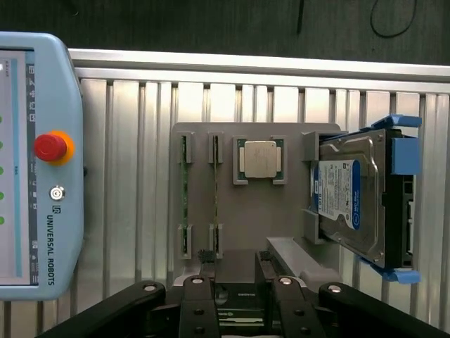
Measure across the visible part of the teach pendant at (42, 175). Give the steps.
True size ≈ 29.4 cm
Opposite edges: (42, 33), (42, 301)
Size in pixels = 301 - 33 = 268 px
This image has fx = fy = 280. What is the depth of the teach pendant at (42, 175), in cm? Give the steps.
Distance from the camera = focal length · true size / size in pixels = 280 · 29.4 / 268 = 30.7 cm
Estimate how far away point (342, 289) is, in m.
0.10
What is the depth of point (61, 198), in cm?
30.2
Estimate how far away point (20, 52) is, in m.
0.30
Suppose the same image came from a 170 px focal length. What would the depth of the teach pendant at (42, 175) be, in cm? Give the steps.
Distance from the camera = focal length · true size / size in pixels = 170 · 29.4 / 268 = 18.6 cm
